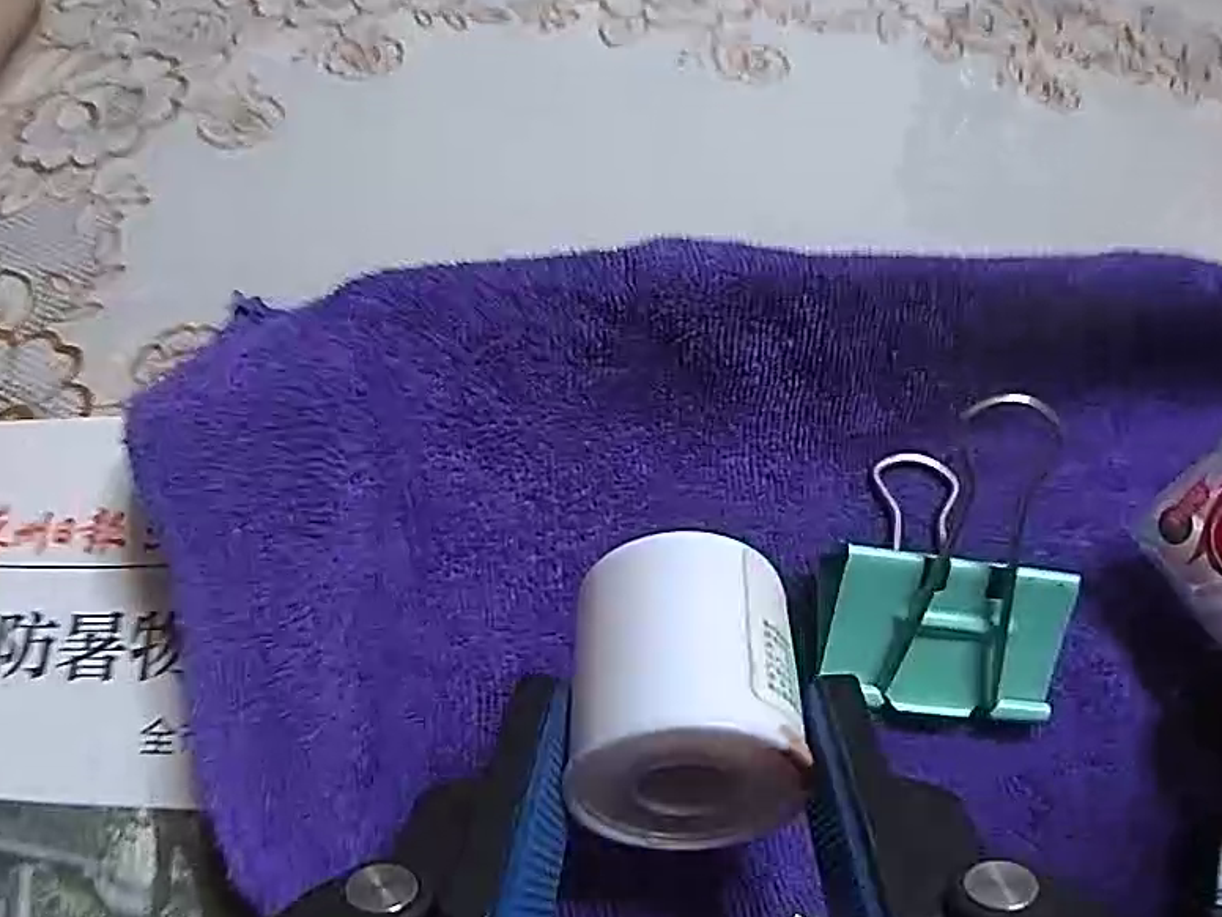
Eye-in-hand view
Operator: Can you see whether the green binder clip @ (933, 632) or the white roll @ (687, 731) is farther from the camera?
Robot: It's the green binder clip.
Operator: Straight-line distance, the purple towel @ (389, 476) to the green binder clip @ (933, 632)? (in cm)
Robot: About 8.6cm, straight-line.
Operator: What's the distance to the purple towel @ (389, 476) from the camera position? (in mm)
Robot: Approximately 135mm.
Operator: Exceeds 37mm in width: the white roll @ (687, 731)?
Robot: No.
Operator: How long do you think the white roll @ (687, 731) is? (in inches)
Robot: Approximately 1.6in.
